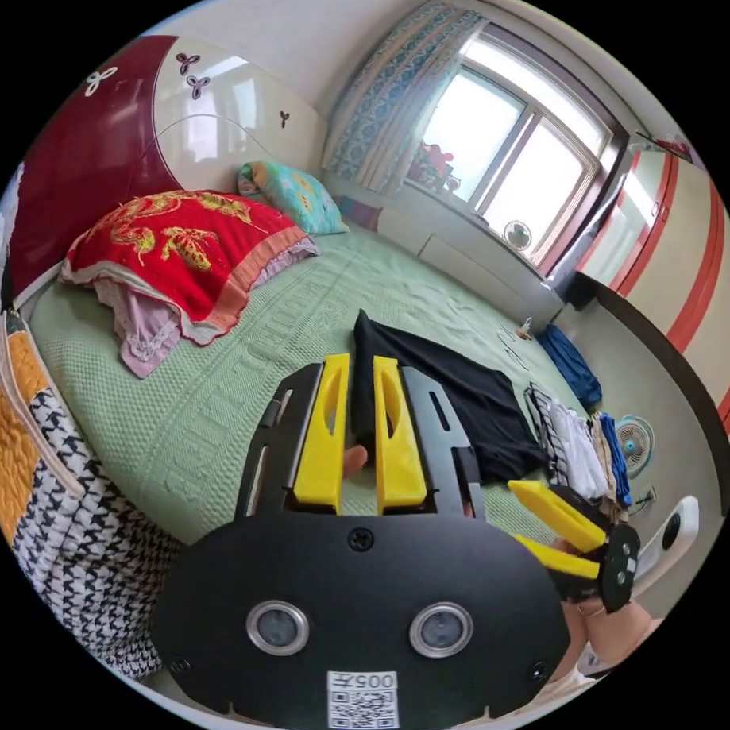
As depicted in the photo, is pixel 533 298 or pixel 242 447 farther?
pixel 533 298

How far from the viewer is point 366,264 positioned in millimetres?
871

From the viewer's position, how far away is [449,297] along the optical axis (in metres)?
1.11

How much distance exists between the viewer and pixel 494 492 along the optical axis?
1.098 feet

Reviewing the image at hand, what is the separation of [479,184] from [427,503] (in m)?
2.22

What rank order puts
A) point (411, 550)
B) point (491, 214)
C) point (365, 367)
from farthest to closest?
point (491, 214)
point (365, 367)
point (411, 550)

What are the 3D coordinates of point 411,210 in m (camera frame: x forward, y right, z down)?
(1.386, 0.341, -1.119)

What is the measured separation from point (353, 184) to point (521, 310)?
5.646ft

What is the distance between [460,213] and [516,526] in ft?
5.96

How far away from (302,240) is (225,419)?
58.7 cm

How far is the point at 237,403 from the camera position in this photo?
0.852 ft

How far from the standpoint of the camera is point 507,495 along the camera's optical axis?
13.34 inches

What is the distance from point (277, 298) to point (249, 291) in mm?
62

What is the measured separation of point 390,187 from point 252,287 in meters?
1.40

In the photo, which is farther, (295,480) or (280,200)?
(280,200)

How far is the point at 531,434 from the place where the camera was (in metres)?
0.49

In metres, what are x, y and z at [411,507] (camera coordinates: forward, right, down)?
(0.062, 0.015, 0.046)

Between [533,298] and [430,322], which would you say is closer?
[430,322]

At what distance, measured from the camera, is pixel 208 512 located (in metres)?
0.17

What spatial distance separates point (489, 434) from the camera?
0.43m

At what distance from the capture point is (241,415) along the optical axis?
0.25m

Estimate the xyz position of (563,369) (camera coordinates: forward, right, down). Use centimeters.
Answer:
(131.1, 152.1, 2.4)

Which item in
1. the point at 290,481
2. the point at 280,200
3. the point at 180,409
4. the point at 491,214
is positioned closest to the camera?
the point at 290,481
